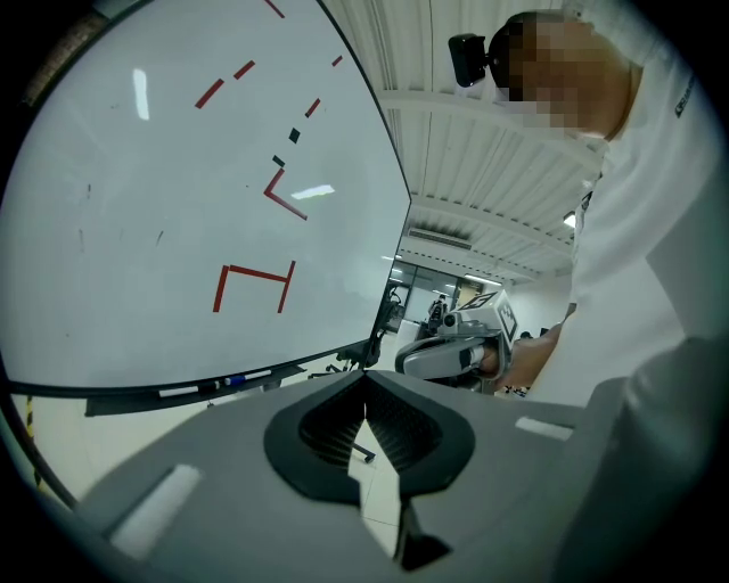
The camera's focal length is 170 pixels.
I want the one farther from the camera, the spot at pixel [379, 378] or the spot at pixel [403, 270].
spot at pixel [403, 270]
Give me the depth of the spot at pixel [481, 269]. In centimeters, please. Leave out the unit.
406.7
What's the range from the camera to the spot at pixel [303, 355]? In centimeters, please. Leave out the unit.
47.4
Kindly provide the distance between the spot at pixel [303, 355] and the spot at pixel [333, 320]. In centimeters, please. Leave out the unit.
15.3
